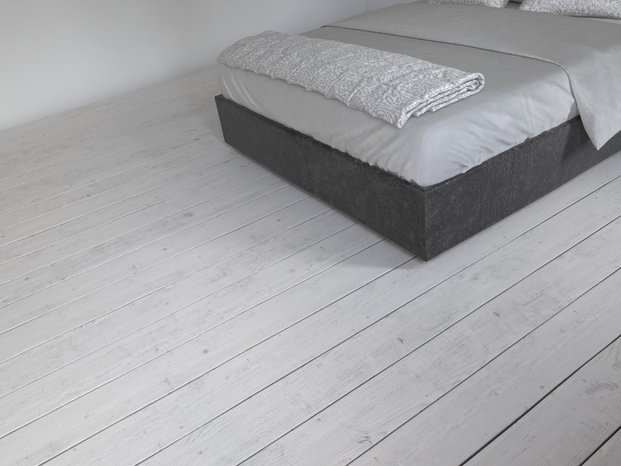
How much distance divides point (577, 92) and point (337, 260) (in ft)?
3.65

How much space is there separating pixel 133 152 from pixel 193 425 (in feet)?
7.20

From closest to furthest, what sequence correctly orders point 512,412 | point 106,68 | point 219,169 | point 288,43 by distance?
1. point 512,412
2. point 288,43
3. point 219,169
4. point 106,68

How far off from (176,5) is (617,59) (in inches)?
137

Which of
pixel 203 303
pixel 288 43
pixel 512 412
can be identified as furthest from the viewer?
pixel 288 43

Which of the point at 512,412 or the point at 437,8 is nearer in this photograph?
the point at 512,412

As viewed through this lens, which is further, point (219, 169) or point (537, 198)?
point (219, 169)

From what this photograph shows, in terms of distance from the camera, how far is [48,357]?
5.95ft

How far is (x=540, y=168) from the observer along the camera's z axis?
209cm

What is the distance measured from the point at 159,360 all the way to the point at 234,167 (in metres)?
1.42

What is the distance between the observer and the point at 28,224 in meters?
2.67

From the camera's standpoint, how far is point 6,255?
7.99ft

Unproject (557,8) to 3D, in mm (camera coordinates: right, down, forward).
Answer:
(1179, -1063, 2565)

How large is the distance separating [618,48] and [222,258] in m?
1.79

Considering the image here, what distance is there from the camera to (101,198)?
281 cm

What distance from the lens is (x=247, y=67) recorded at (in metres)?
2.54

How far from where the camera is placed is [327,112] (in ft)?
6.77

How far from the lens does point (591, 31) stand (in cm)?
223

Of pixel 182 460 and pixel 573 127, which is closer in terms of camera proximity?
pixel 182 460

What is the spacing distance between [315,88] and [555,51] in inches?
37.0

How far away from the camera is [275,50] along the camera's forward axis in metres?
2.52

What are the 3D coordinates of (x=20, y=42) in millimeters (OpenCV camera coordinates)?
(-2120, -1375, 3929)

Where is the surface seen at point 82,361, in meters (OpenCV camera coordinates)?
(-0.75, 0.43, 1.77)
